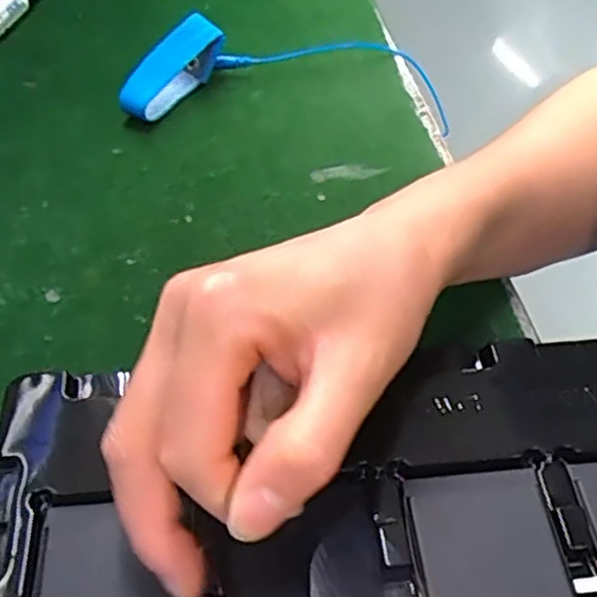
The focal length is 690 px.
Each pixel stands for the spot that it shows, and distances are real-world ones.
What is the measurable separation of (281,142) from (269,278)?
0.202 metres

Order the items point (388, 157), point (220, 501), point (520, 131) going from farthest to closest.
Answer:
point (388, 157) > point (520, 131) > point (220, 501)

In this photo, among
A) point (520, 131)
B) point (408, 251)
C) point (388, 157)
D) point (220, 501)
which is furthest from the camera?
point (388, 157)

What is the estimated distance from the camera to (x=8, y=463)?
0.811 feet

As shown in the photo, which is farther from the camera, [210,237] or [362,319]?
[210,237]

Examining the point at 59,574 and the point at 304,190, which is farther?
the point at 304,190

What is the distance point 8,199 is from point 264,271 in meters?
0.205

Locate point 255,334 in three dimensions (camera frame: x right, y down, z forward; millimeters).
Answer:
(-12, 10, 193)

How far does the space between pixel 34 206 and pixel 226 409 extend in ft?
0.678

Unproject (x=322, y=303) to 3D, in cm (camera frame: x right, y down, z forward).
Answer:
(0.7, 0.2, 19.9)

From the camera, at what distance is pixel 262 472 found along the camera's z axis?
186mm

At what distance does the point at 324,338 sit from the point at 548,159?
0.526 ft

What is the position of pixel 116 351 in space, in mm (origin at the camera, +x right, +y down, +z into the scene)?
(-76, 22, 289)

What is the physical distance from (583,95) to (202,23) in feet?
0.696

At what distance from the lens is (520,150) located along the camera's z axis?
11.91 inches

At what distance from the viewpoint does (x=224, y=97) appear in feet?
1.352

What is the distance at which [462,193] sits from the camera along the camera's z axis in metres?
0.256

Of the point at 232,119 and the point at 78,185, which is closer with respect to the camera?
the point at 78,185

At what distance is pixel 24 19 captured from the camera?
0.456 m

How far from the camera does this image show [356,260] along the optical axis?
214 millimetres

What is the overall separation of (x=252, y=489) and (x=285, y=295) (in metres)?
0.054

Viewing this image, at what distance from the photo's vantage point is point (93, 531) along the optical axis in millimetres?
237

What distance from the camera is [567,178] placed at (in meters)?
0.305
